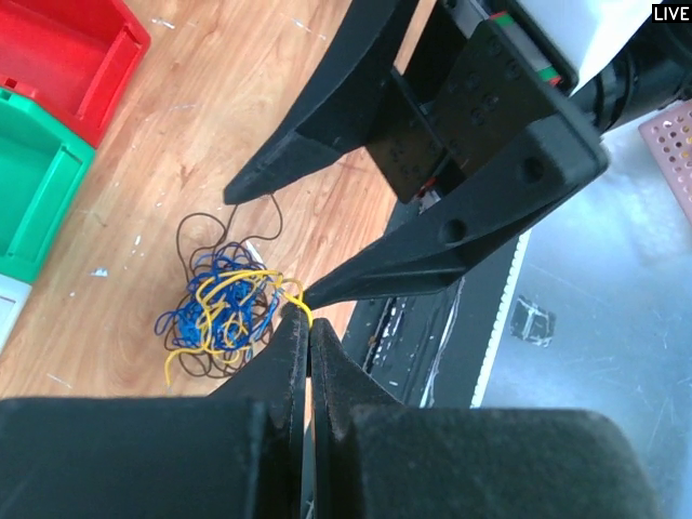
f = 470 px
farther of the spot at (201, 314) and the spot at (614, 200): The spot at (614, 200)
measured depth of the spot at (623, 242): 61.8 cm
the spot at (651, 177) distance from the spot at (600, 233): 13.3 cm
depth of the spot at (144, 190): 41.2 cm
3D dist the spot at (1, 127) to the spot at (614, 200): 68.1 cm
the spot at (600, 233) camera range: 60.7 cm
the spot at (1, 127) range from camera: 35.2 cm
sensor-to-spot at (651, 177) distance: 66.0 cm
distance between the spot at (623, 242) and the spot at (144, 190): 57.5 cm
